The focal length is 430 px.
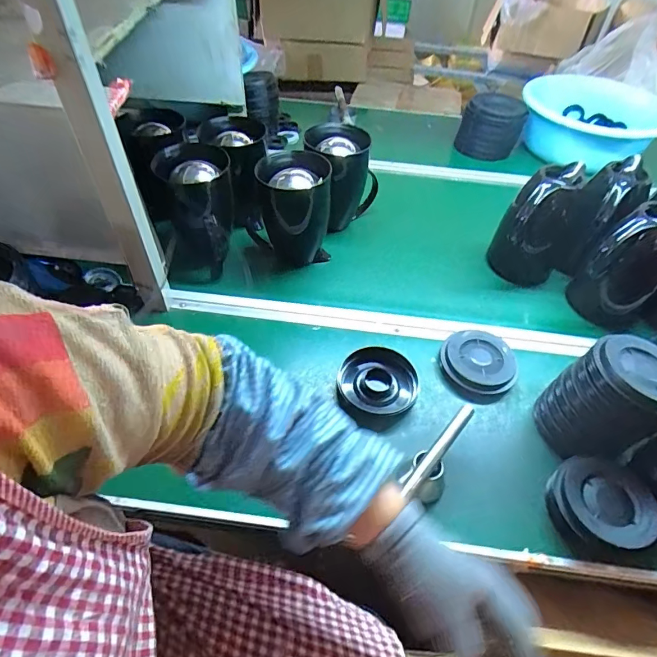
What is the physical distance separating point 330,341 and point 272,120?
27.11 inches

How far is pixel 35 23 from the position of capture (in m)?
0.413

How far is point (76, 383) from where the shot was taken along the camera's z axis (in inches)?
9.42

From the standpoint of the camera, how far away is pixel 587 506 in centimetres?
52.1

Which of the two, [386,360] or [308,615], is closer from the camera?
[308,615]

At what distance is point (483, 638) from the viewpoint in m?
0.299

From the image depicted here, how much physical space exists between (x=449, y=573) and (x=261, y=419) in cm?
18.3

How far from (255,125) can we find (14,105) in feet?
1.350

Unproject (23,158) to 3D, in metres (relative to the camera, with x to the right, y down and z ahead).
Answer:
(-0.434, -0.241, 0.606)

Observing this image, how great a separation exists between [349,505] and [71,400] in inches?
8.07

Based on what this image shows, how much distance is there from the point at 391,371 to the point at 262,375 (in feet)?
1.157

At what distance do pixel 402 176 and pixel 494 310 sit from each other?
43.4 cm

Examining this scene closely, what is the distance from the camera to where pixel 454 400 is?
663 mm

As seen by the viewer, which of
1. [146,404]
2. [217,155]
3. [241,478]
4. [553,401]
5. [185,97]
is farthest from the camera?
[185,97]

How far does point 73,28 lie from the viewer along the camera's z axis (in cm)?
42.7

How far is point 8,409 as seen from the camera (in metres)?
0.203

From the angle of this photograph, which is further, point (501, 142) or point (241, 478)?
point (501, 142)

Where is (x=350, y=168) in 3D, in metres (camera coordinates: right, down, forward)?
(0.042, -0.310, 0.828)

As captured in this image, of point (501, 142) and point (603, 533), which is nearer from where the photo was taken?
point (603, 533)

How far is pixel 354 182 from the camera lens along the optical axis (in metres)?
0.880

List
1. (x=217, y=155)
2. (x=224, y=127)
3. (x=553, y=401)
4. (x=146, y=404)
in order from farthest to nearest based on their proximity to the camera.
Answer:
(x=224, y=127)
(x=217, y=155)
(x=553, y=401)
(x=146, y=404)

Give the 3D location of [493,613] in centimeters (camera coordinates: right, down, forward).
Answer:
(11.7, 20.2, 30.2)

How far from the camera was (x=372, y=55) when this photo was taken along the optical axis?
1.639 meters
